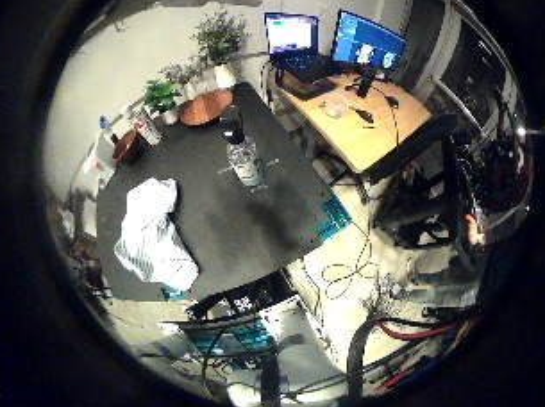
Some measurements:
### Report the depth value at the spot at pixel (x=276, y=50). Measure in cm. Roughly is fine. Number only.
36

### Point to a dark desk.
(x=208, y=227)

